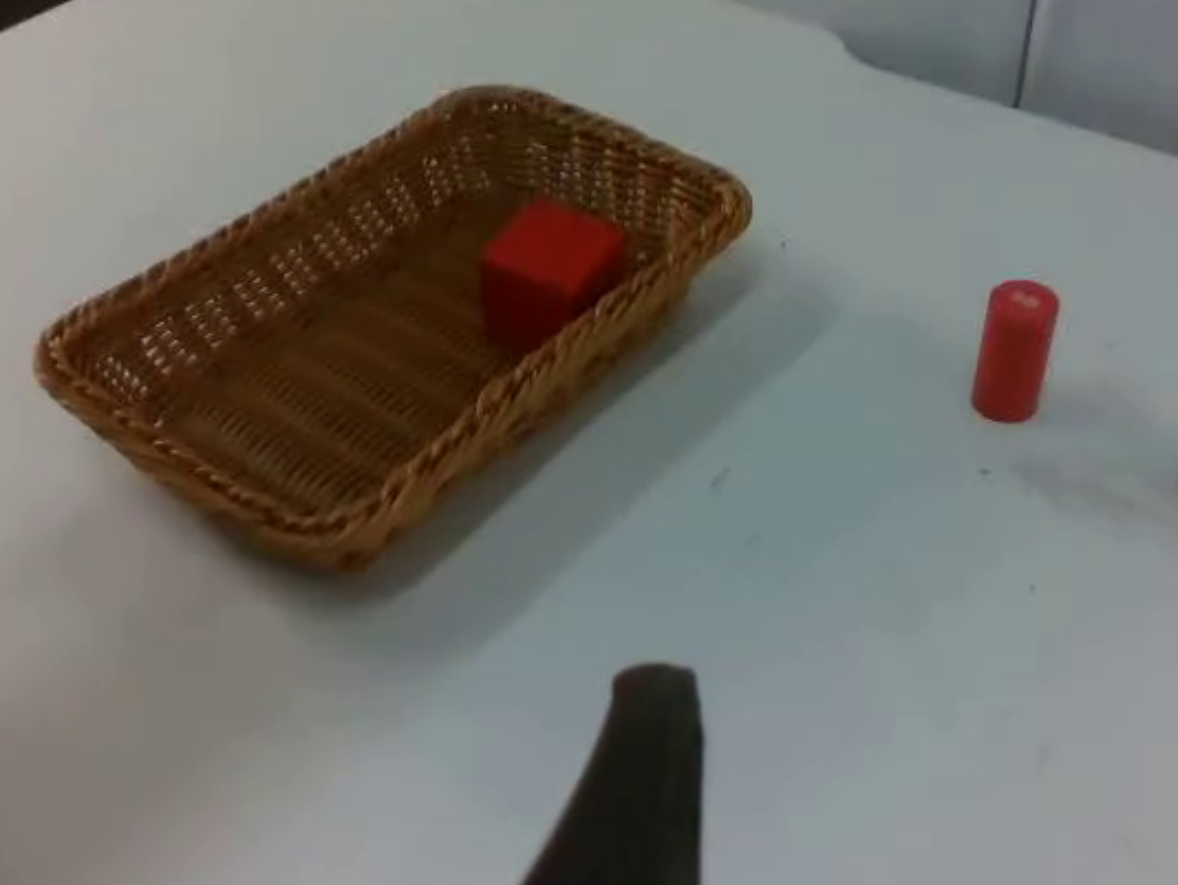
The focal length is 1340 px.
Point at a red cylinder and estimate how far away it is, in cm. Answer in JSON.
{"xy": [1022, 310], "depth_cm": 56.7}
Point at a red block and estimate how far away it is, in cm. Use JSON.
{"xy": [557, 257], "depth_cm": 60.3}
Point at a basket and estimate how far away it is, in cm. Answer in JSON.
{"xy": [301, 371], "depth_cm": 63.2}
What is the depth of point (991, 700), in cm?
49.4
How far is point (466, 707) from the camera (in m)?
0.502
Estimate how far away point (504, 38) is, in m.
0.906
